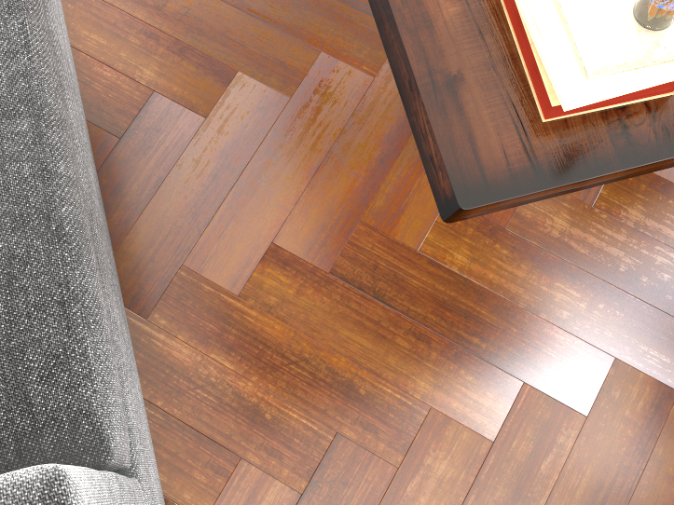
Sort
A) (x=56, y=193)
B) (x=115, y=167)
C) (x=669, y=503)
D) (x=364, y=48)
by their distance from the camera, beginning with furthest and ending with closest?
(x=364, y=48) > (x=115, y=167) > (x=669, y=503) > (x=56, y=193)

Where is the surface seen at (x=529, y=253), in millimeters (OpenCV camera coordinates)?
(393, 3, 1718)

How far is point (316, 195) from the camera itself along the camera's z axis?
174cm

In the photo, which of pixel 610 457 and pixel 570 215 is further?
pixel 570 215

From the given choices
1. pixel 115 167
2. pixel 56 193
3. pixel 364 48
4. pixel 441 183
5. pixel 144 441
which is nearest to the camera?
pixel 441 183

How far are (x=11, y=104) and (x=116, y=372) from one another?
486 millimetres

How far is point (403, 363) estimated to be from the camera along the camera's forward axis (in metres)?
1.64

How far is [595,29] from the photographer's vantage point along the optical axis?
919 mm

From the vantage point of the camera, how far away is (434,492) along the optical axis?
1.56 m

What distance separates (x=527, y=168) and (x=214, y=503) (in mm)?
930

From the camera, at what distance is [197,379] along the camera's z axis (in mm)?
1608

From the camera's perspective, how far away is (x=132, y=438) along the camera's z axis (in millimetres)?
1397

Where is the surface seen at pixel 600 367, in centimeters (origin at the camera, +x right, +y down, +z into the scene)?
(52, 23, 165)

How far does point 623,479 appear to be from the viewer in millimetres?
1584

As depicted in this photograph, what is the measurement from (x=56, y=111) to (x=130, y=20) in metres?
0.51

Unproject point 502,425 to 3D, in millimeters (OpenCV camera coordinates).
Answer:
(319, 334, 1606)

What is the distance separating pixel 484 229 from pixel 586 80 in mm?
833

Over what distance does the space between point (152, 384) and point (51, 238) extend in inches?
16.4

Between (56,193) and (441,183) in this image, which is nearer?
(441,183)

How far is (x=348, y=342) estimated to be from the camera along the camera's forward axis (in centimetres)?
164

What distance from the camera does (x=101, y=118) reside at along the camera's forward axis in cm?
178

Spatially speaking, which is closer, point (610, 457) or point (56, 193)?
point (56, 193)

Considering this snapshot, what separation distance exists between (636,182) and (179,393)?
104 centimetres
